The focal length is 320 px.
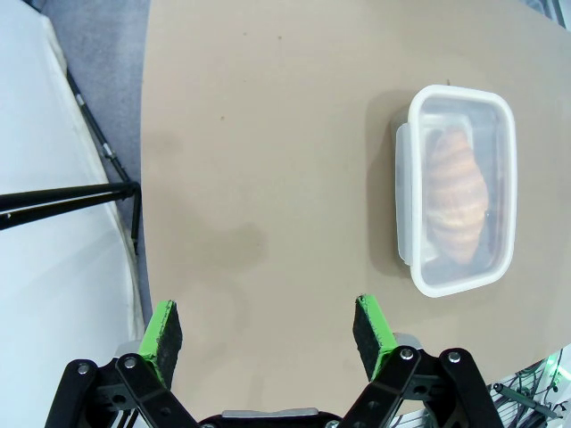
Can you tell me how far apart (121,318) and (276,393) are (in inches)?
28.06

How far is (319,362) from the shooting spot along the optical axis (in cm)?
33.5

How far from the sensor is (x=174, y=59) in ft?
0.872

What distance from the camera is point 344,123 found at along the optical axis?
0.299m

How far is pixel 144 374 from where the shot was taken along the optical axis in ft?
0.275

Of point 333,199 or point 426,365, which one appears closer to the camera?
point 426,365

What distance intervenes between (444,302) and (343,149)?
0.221 m

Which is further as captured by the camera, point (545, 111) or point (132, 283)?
point (132, 283)

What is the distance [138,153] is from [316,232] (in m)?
0.924

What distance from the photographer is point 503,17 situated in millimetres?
303

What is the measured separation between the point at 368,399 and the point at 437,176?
0.976ft

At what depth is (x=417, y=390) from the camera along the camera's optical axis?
93 millimetres

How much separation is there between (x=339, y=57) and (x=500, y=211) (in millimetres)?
247

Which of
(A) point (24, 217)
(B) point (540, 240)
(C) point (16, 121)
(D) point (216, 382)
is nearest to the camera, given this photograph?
(D) point (216, 382)

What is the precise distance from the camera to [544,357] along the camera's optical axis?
417 millimetres

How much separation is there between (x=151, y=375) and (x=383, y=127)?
0.967 ft

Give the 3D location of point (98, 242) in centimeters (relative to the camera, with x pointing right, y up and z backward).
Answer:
(-57.0, -7.4, -87.3)

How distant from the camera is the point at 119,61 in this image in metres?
0.957

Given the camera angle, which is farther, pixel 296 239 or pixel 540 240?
pixel 540 240

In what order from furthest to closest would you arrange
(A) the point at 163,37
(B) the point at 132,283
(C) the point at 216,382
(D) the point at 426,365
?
(B) the point at 132,283, (C) the point at 216,382, (A) the point at 163,37, (D) the point at 426,365

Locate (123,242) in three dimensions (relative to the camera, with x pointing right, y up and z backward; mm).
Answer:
(-551, -83, -1007)

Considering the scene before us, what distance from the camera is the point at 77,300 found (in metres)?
0.699

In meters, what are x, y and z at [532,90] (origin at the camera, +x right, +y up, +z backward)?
(0.335, 0.175, -0.325)
